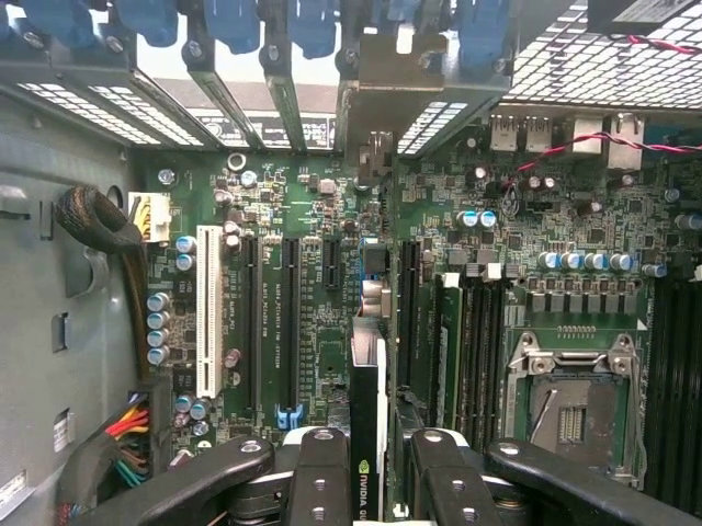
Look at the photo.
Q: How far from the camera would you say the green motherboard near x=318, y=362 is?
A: Looks like 231 mm.
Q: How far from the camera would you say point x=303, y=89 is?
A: Looks like 129 mm.
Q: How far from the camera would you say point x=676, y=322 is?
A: Looks like 239 mm.
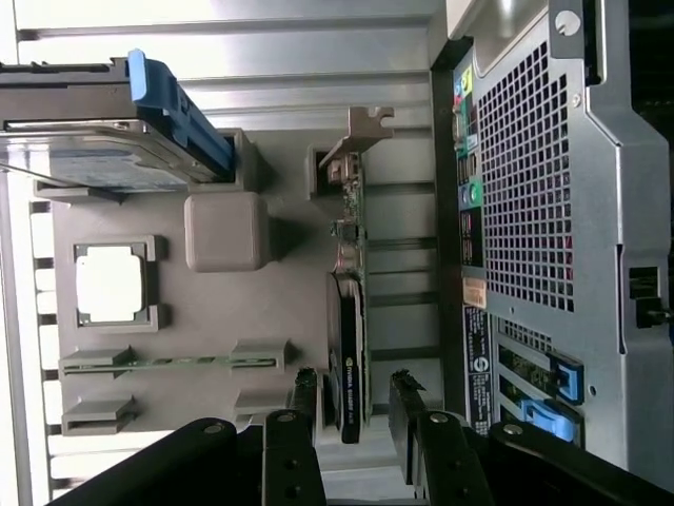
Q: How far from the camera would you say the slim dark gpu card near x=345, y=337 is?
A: Looks like 218 mm.
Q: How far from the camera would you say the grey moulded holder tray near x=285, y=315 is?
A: Looks like 294 mm.
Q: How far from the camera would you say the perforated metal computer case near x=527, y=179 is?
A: Looks like 192 mm.
